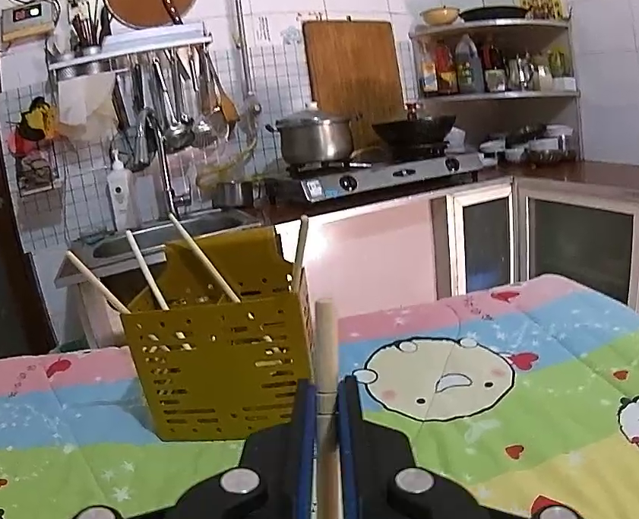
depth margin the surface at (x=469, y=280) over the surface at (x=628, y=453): 1.38 m
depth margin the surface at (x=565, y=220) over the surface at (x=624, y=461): 1.20 m
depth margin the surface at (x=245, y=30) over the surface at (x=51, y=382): 1.16 m
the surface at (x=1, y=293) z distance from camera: 1.48 m
